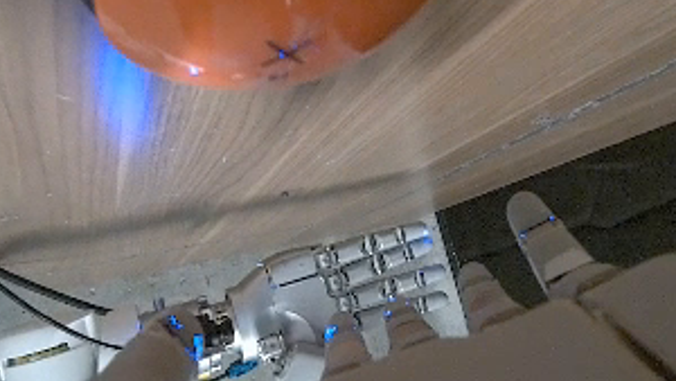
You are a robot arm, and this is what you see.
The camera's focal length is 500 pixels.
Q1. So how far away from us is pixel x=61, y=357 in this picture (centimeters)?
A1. Depth: 42.1 centimeters.

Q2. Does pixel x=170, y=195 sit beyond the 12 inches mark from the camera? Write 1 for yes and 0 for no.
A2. 1

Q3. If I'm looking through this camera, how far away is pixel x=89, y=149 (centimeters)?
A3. Somewhere near 26.2 centimeters.

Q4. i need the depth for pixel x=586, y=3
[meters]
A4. I'd say 0.230 meters.

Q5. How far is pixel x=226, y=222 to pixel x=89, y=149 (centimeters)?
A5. Best guess: 33.2 centimeters.

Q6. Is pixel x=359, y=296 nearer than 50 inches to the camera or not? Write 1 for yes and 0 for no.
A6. 1

